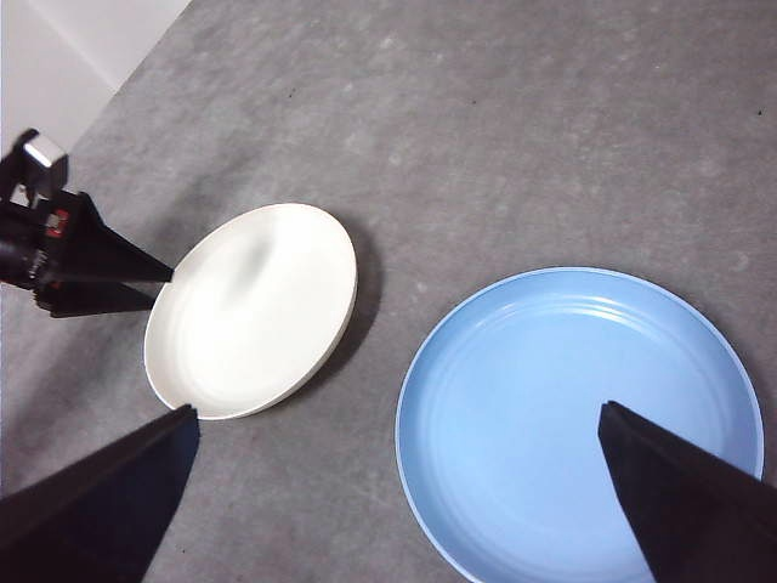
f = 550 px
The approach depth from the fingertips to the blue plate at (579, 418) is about 175 millimeters.
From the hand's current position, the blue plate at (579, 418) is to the right.
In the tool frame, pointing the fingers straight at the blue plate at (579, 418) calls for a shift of 108 millimeters right and 119 millimeters down.
